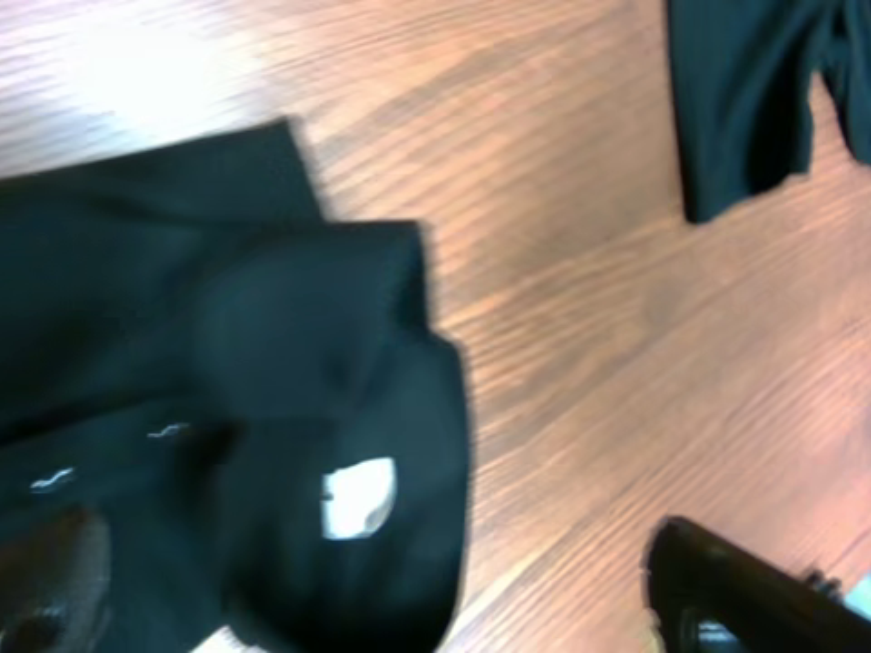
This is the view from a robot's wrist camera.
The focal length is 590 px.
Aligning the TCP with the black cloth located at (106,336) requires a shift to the left.
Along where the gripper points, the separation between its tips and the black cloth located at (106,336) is 109 millimetres.
